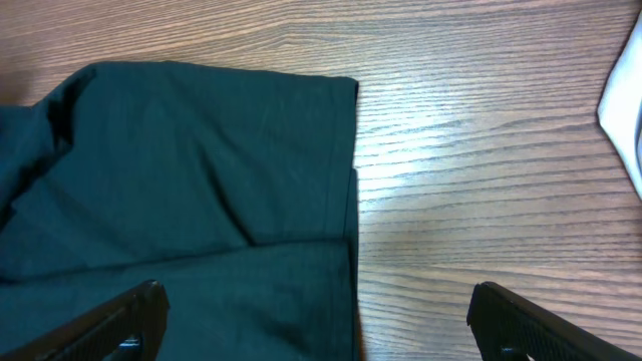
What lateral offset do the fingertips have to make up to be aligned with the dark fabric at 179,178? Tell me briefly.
14.0 cm to the left, roughly.
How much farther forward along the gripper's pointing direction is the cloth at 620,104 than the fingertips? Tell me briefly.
16.4 cm.
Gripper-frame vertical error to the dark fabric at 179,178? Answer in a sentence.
The TCP, moving up or down in the gripper's own frame to center on the dark fabric at 179,178, needs to go 6.3 cm down.
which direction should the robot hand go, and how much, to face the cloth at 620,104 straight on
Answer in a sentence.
Correction is 21.7 cm to the right and 2.4 cm up.
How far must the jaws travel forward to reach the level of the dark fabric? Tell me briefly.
The dark fabric: 22.2 cm.
